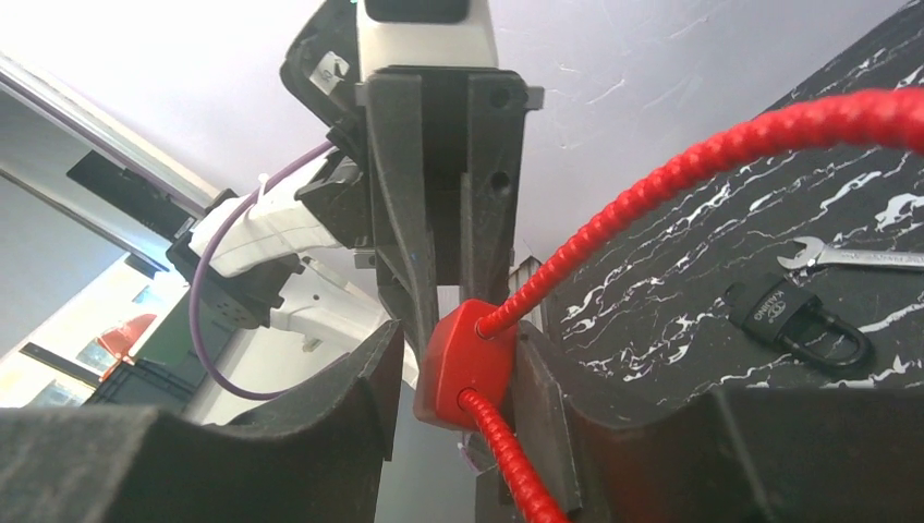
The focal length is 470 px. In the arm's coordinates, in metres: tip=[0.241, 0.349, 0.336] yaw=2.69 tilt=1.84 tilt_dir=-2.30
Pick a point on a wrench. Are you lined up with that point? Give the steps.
Wrench: at (861, 256)
Going straight down, the gripper lands: below the image
Offset right in the image ≈ 0.177 m
Offset up in the image ≈ 0.219 m
Image right, in the arm's axes = (cos(yaw), sin(yaw)) = (cos(2.69), sin(2.69)) = (-0.900, 0.436)
Image up, in the arm's axes = (-sin(yaw), cos(yaw)) = (-0.436, -0.900)
Move = offset right × image right + offset up × image up = 0.177 × (-0.900, 0.436) + 0.219 × (-0.436, -0.900) = (-0.255, -0.120) m
Goal = tip + move = (0.241, 0.349) + (-0.255, -0.120) = (-0.014, 0.229) m
Length of the move = √((-0.255)² + (-0.120)²) = 0.282 m
Lined up (within 0.02 m)? 0.282 ≥ 0.02, so no
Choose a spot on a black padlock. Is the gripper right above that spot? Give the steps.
Black padlock: at (795, 321)
Going straight down, the gripper lands: below the image
Offset right in the image ≈ 0.103 m
Offset up in the image ≈ 0.190 m
Image right, in the arm's axes = (cos(yaw), sin(yaw)) = (cos(2.69), sin(2.69)) = (-0.900, 0.436)
Image up, in the arm's axes = (-sin(yaw), cos(yaw)) = (-0.436, -0.900)
Move = offset right × image right + offset up × image up = 0.103 × (-0.900, 0.436) + 0.190 × (-0.436, -0.900) = (-0.176, -0.126) m
Goal = tip + move = (0.241, 0.349) + (-0.176, -0.126) = (0.065, 0.223) m
Length of the move = √((-0.176)² + (-0.126)²) = 0.216 m
Lined up (within 0.02 m)? 0.216 ≥ 0.02, so no
